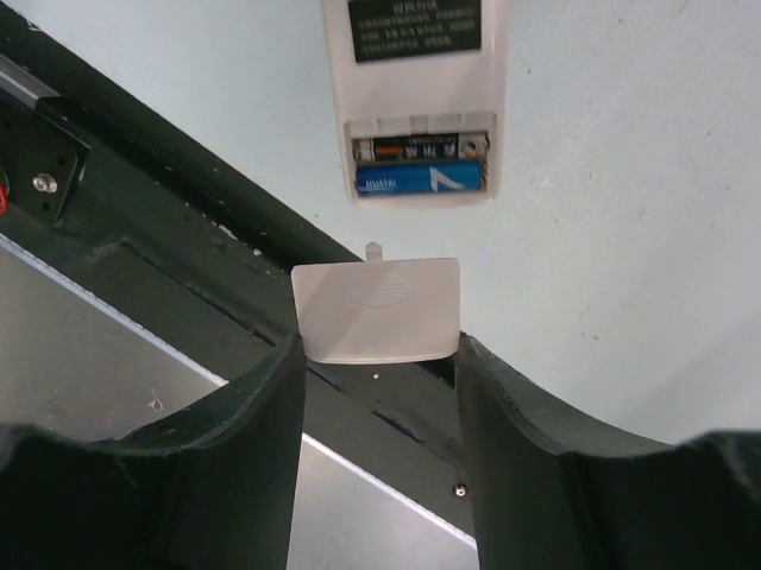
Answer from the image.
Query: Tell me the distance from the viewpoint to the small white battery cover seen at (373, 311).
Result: Close to 13.7 cm.
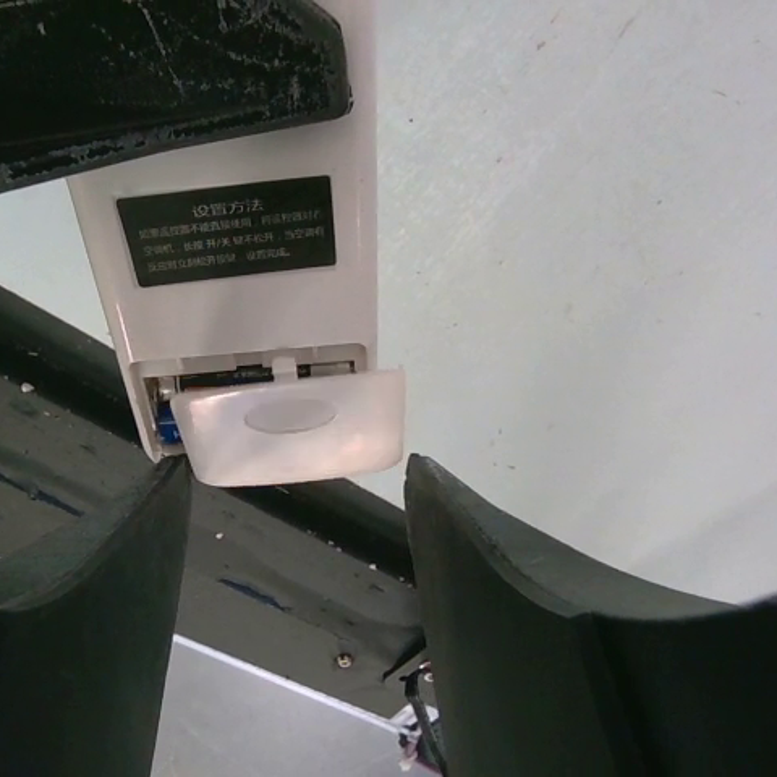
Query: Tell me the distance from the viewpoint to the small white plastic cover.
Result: Close to 13.1 cm.
